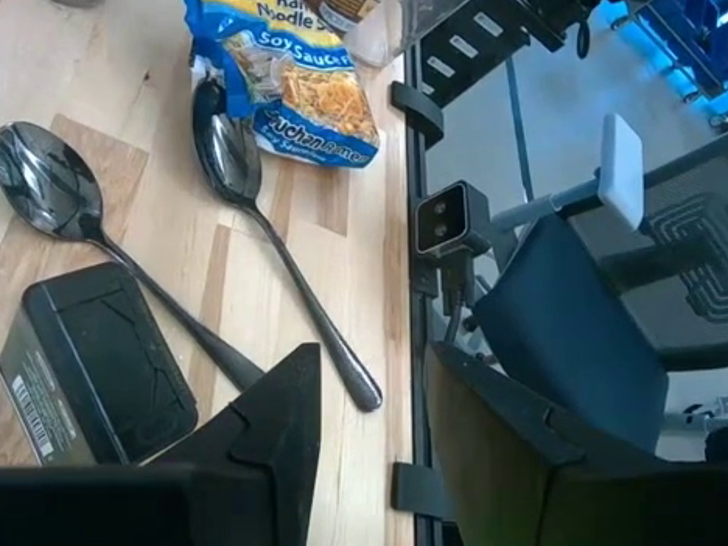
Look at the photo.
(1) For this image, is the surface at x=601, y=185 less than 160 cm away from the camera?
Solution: yep
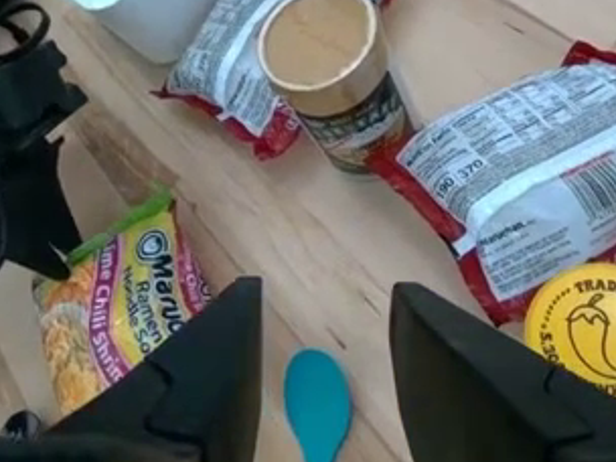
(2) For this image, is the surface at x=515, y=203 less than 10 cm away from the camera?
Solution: nope
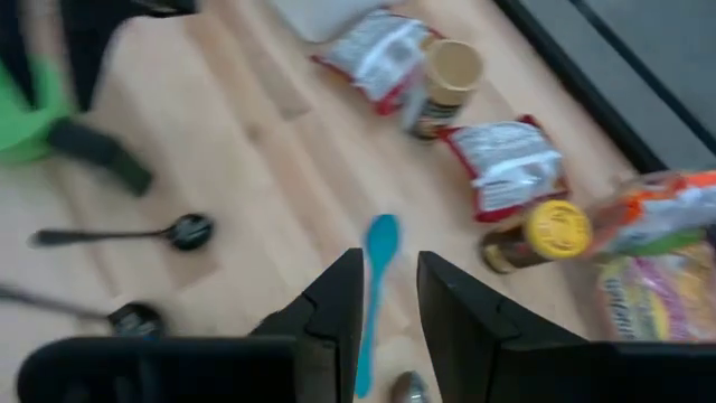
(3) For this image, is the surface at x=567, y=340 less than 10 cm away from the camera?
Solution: yep
